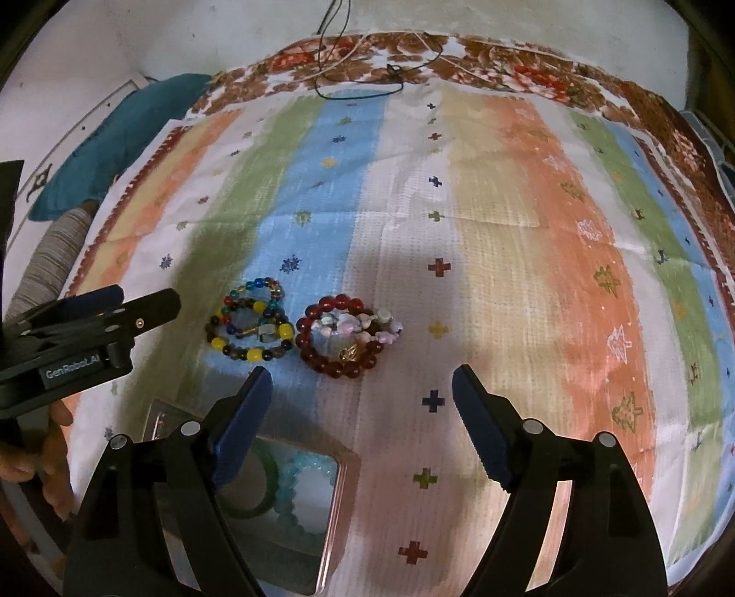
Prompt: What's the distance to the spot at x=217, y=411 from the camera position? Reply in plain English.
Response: Measured from the camera, the spot at x=217, y=411 is 3 in away.

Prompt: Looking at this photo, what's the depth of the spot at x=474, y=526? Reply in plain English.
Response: The z-distance from the camera to the spot at x=474, y=526 is 5 in.

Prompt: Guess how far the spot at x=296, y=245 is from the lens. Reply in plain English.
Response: The distance from the camera to the spot at x=296, y=245 is 11 in.

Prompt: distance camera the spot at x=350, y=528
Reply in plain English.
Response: The spot at x=350, y=528 is at a depth of 6 in.

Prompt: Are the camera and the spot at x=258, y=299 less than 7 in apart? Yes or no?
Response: no

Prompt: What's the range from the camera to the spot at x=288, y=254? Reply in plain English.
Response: The camera is separated from the spot at x=288, y=254 by 11 in.

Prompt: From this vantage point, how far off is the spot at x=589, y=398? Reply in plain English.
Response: The camera depth at the spot at x=589, y=398 is 7 in.

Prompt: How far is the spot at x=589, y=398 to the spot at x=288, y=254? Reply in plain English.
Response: distance from the spot at x=589, y=398 to the spot at x=288, y=254 is roughly 12 in

